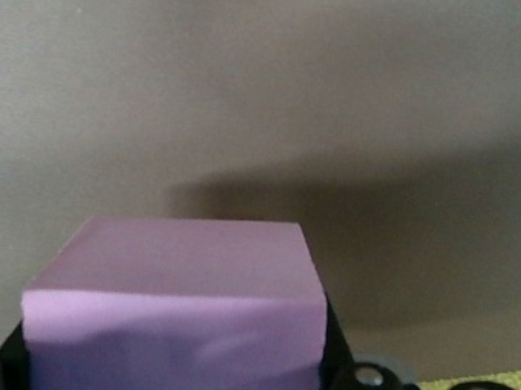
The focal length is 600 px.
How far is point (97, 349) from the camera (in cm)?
12.2
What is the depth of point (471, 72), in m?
0.214
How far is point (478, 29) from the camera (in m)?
0.212
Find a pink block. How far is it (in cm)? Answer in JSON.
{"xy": [175, 332], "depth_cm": 12.2}
